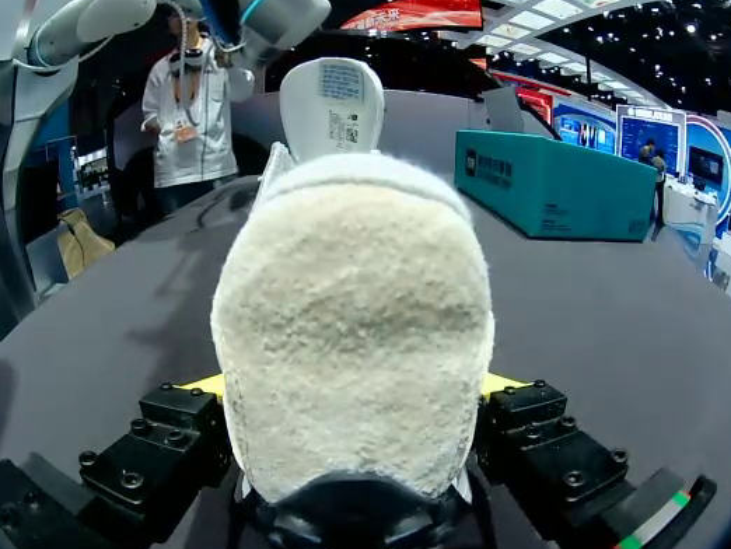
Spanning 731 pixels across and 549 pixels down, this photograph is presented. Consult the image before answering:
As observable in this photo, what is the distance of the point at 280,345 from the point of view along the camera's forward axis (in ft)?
0.190

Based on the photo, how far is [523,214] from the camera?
380 millimetres

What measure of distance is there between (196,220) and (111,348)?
0.338 metres

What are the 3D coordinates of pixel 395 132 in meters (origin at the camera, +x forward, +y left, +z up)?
(2.314, -0.265, 1.205)

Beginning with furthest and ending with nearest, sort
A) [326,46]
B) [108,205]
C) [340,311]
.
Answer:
1. [108,205]
2. [326,46]
3. [340,311]

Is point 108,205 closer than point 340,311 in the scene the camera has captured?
No

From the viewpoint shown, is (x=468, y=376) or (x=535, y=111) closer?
(x=468, y=376)

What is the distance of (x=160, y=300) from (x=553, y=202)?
47.5 cm

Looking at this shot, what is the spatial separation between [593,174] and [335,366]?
452mm

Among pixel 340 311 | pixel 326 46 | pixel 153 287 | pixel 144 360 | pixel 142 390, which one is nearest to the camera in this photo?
pixel 340 311

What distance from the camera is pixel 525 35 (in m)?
3.818

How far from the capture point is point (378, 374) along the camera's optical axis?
5.8 centimetres

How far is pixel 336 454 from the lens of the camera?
5.6cm

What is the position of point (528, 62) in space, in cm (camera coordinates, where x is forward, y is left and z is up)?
(409.7, -330.8, 414.7)

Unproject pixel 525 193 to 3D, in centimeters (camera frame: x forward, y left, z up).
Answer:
(36.7, -22.9, 11.2)

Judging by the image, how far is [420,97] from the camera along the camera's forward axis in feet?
7.183

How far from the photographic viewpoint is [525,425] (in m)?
0.065

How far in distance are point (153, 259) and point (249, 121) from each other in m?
2.442

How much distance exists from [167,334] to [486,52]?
621.3 cm

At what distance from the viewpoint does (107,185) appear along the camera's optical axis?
2.110 meters

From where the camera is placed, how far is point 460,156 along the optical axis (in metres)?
0.618

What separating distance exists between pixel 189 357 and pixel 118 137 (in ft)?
10.605

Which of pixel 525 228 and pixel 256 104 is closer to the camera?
pixel 525 228
